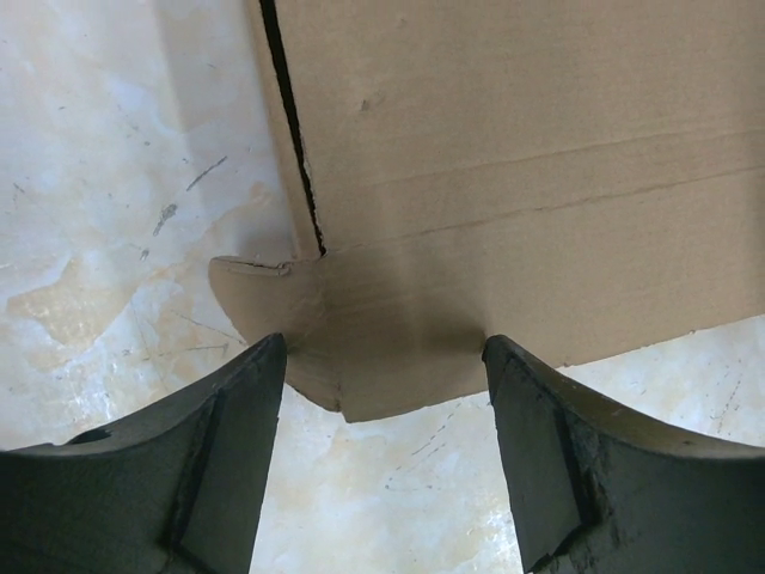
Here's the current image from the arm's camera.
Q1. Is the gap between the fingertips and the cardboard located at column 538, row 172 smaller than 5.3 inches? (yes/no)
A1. yes

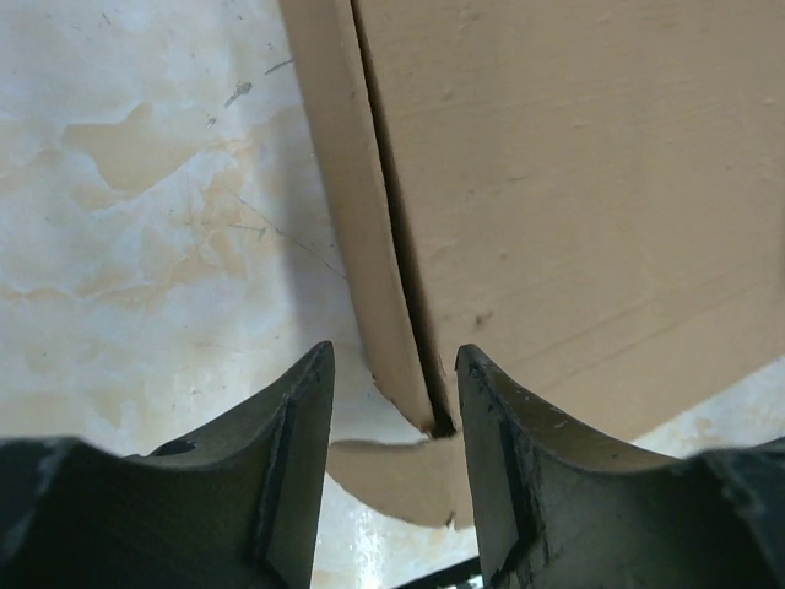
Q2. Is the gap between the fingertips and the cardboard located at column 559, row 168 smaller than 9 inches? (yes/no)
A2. yes

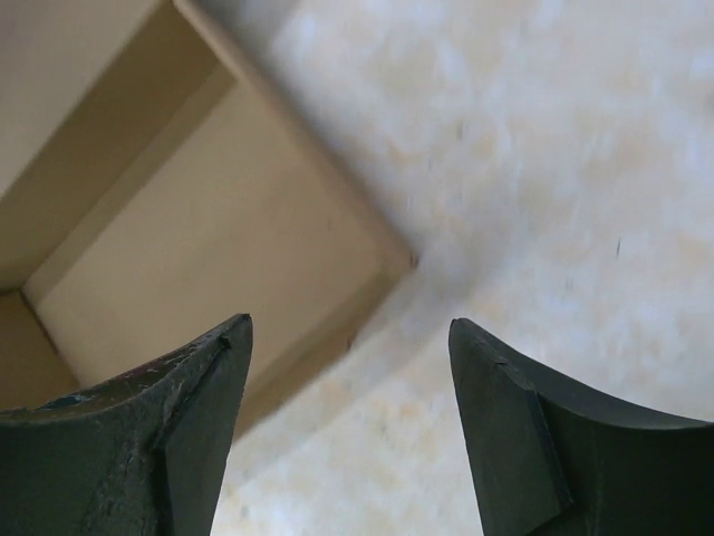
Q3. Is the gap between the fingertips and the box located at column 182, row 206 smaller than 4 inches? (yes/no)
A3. no

